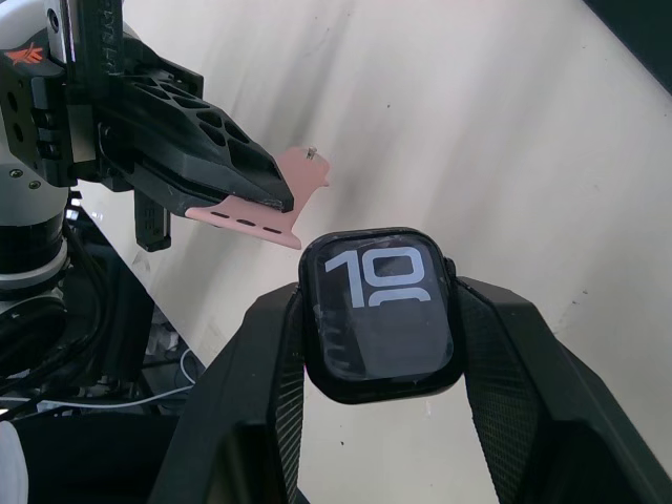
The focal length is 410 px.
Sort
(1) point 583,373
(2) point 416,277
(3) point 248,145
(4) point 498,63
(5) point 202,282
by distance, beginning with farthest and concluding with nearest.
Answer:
(5) point 202,282 > (4) point 498,63 > (3) point 248,145 > (2) point 416,277 > (1) point 583,373

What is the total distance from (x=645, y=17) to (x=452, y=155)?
7.6 cm

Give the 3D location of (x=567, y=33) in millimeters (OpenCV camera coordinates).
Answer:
(88, -82, 153)

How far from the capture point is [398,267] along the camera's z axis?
0.313 ft

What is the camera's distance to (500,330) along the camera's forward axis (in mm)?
71

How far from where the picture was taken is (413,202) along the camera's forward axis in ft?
0.620

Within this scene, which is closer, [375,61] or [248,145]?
[248,145]

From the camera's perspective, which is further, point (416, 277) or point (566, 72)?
point (566, 72)

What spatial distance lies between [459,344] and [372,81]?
0.172m

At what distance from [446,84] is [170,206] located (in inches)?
5.28

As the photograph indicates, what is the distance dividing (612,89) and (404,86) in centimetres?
9.2

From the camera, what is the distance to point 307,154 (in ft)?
0.579

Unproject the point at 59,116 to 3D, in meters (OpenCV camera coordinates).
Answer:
(-0.083, -0.041, 0.124)

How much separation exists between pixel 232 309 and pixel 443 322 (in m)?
0.205

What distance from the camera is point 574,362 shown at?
6.4 cm

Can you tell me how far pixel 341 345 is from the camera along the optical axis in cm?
8.8

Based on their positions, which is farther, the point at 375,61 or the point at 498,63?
the point at 375,61

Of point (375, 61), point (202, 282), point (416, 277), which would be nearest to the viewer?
point (416, 277)

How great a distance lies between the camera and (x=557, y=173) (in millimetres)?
148

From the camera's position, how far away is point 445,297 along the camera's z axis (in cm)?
9.3

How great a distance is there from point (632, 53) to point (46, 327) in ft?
1.177

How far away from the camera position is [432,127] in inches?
7.43

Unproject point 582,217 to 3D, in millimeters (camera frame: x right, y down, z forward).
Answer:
(84, -12, 140)
